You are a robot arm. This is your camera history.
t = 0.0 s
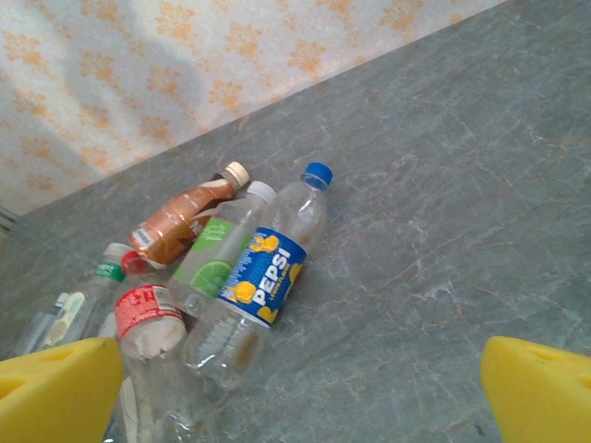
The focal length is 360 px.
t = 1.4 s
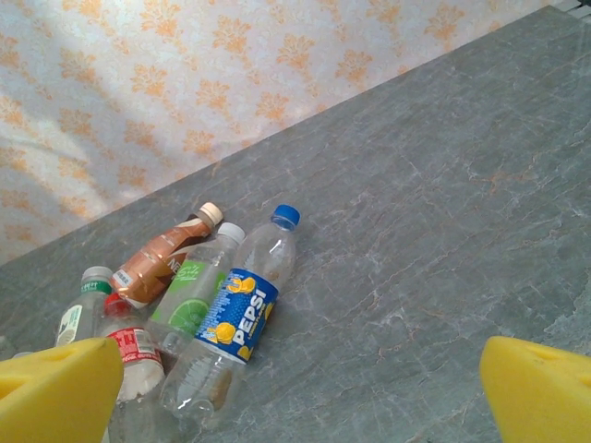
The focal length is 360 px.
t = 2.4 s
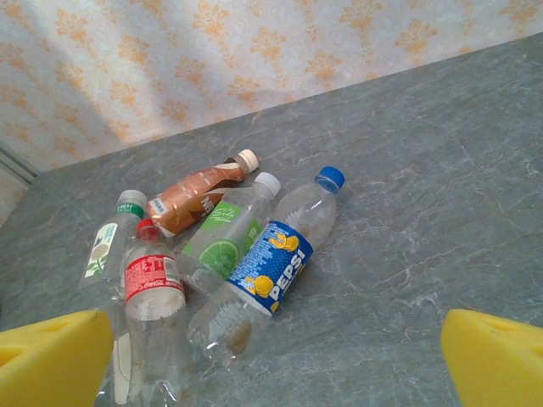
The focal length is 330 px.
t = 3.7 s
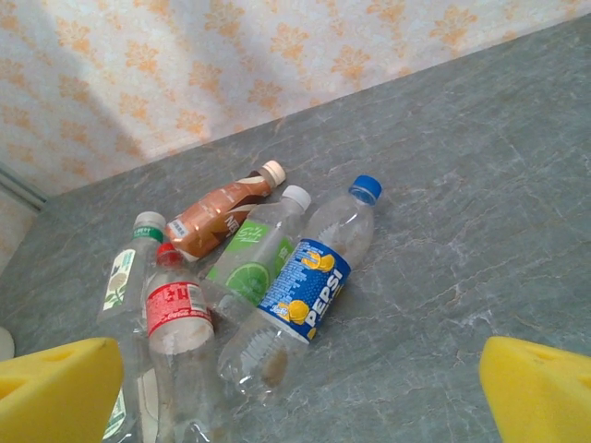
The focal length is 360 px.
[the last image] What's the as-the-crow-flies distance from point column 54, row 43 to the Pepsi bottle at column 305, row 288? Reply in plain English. My estimate is 52.7 cm.
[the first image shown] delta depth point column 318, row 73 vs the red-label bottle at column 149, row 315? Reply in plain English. Estimated 20.5 cm.
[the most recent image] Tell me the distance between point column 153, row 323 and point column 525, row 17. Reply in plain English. Somewhere around 58.4 cm.
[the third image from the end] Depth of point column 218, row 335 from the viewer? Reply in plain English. 33.0 cm, roughly.
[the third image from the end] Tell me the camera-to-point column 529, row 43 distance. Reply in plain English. Estimated at 47.8 cm.
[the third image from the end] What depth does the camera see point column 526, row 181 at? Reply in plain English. 35.6 cm from the camera.
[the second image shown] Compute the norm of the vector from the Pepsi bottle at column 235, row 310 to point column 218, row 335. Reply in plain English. approx 2.9 cm
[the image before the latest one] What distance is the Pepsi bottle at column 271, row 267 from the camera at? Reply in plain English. Roughly 31.2 cm from the viewpoint.
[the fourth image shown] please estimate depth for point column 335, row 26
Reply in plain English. About 49.0 cm.
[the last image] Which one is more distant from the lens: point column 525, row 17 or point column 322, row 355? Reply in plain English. Point column 525, row 17 is more distant.
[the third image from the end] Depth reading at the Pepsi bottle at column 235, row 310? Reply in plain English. 34.2 cm from the camera.
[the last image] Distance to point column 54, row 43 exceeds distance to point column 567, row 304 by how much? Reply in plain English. 25.1 cm more distance.
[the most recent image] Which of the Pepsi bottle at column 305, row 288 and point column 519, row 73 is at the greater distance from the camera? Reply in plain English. Point column 519, row 73 is farther.
